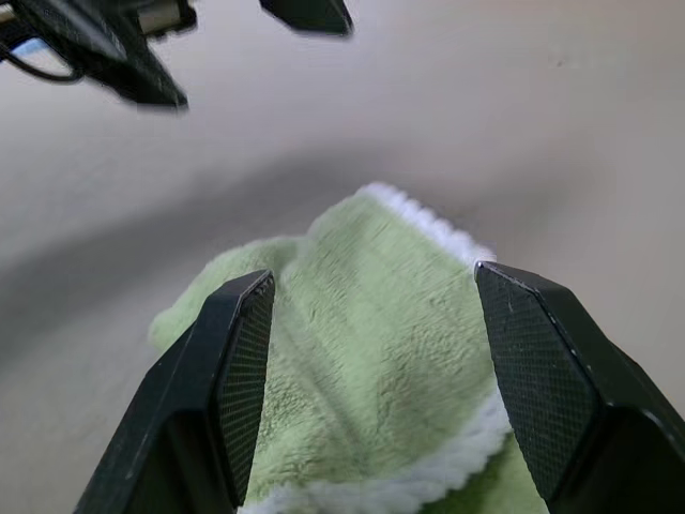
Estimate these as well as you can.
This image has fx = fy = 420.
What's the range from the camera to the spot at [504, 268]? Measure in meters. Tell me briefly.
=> It's roughly 0.096 meters from the lens.
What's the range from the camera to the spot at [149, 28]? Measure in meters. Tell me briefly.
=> It's roughly 0.174 meters from the lens.
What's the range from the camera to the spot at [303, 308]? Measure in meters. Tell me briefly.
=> It's roughly 0.184 meters from the lens.
